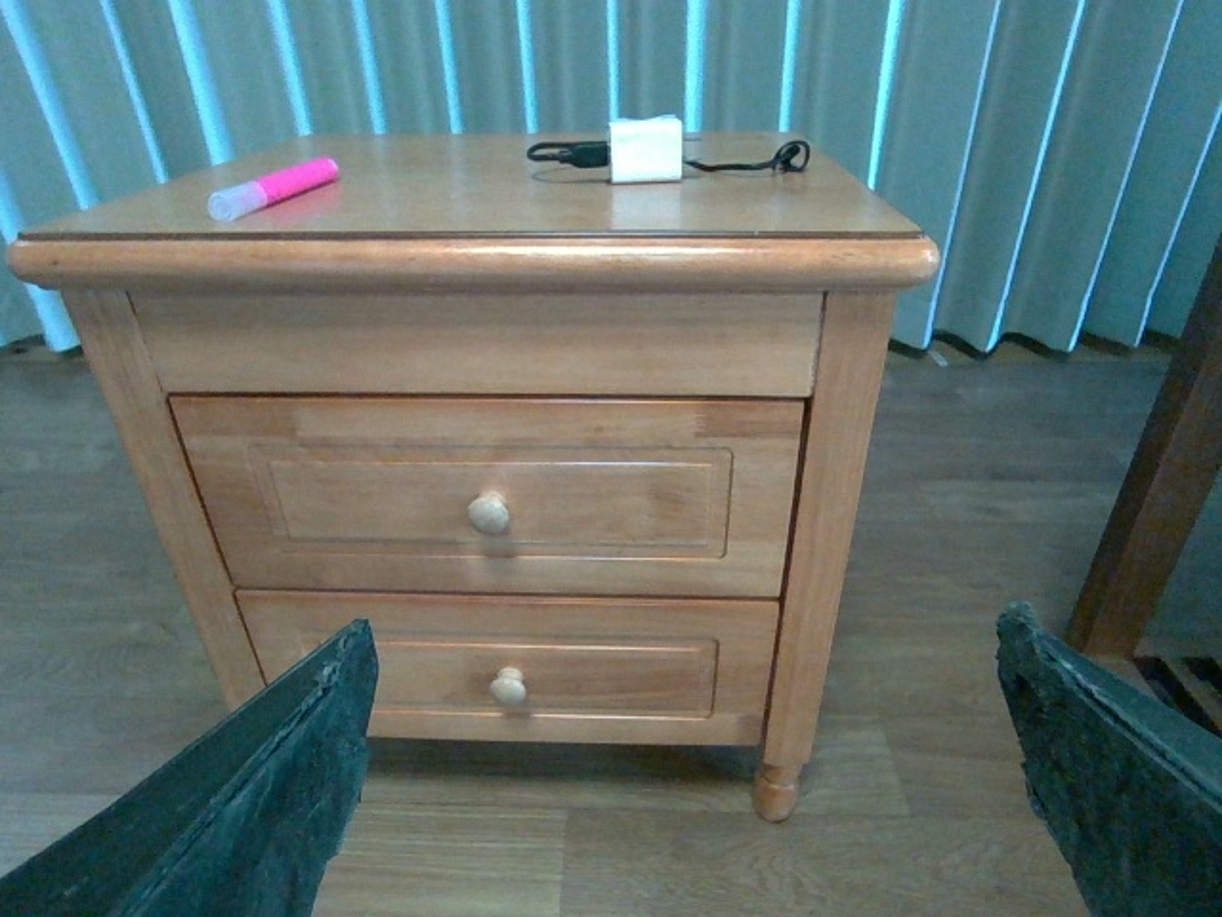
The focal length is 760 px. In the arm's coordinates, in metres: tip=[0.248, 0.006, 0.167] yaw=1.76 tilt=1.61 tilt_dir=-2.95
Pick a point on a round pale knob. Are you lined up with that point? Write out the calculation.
Round pale knob: at (491, 511)
Going straight down, the gripper lands: below the picture
Gap right in the picture ≈ -0.086 m
Gap up in the picture ≈ 0.309 m
Picture right, in the arm's axes = (cos(yaw), sin(yaw)) = (cos(1.76), sin(1.76)) = (-0.188, 0.982)
Picture up, in the arm's axes = (-sin(yaw), cos(yaw)) = (-0.982, -0.188)
Move = gap right × picture right + gap up × picture up = -0.086 × (-0.188, 0.982) + 0.309 × (-0.982, -0.188) = (-0.287, -0.143) m
Target = tip + move = (0.248, 0.006) + (-0.287, -0.143) = (-0.039, -0.137) m
Distance to move = √((-0.287)² + (-0.143)²) = 0.321 m
Lined up (within 0.02 m)? 0.321 ≥ 0.02, so no
